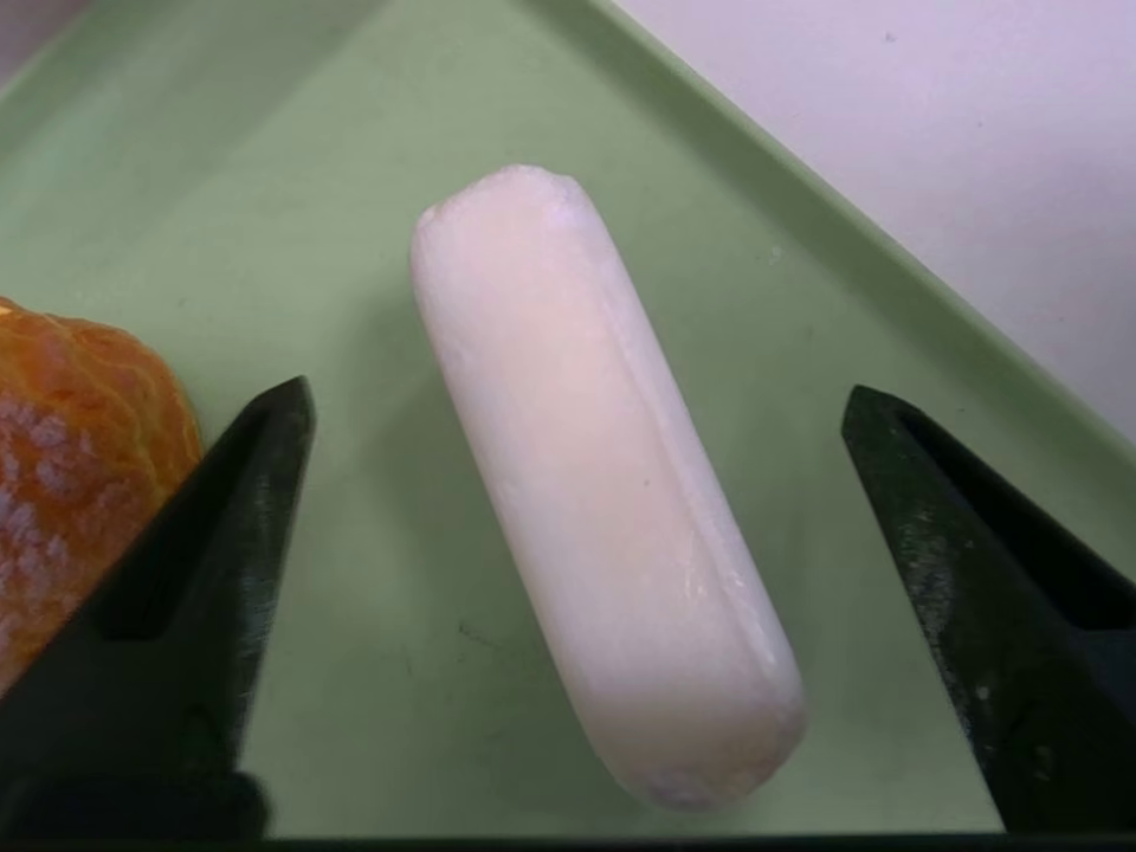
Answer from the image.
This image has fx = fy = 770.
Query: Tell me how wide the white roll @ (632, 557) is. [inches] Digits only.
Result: 1.1
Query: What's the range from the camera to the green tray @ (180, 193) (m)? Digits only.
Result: 0.169
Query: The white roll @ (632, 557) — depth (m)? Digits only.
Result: 0.090
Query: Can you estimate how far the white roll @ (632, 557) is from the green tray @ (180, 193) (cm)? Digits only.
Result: 13.7
